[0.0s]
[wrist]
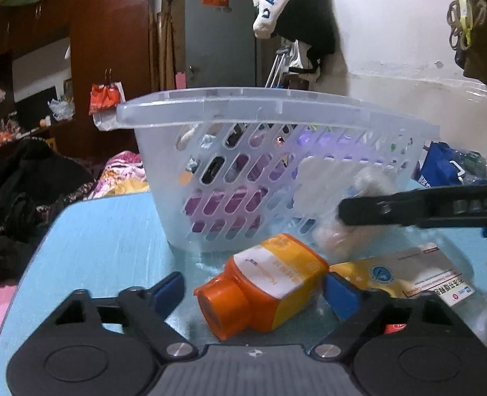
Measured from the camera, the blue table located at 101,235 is 24.2 cm away.
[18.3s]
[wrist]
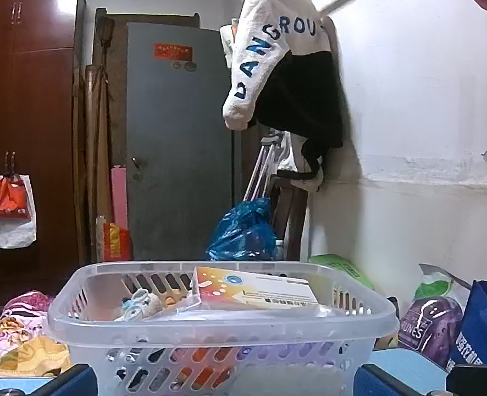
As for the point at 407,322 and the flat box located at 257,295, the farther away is the point at 407,322.
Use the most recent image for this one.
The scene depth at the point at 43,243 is 230.8 cm.
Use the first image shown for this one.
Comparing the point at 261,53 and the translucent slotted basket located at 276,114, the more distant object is the point at 261,53.
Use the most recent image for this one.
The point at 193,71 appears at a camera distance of 286.3 cm.
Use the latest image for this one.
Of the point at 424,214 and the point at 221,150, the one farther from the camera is the point at 221,150.
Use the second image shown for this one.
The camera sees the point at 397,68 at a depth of 124.6 cm.
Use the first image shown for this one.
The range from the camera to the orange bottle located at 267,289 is 13.2 cm.
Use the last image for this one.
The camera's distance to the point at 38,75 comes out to 223.9 cm.
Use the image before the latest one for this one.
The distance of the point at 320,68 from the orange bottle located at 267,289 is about 153.2 cm.
